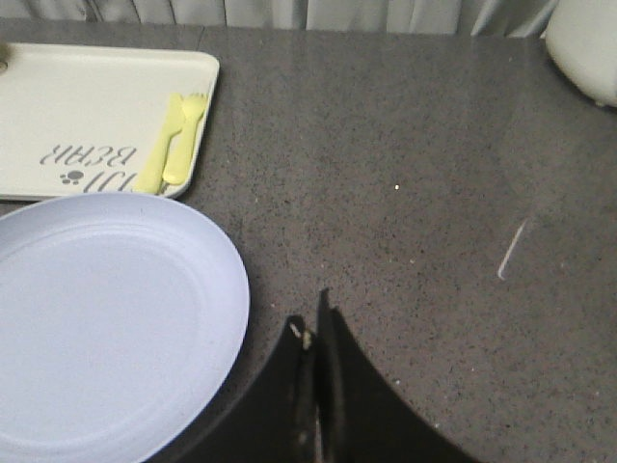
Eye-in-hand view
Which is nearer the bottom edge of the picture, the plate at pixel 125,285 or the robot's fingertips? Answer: the robot's fingertips
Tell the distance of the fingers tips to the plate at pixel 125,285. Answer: 28.2cm
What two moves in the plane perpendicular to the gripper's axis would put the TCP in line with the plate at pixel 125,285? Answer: 14.1cm left, 10.2cm down
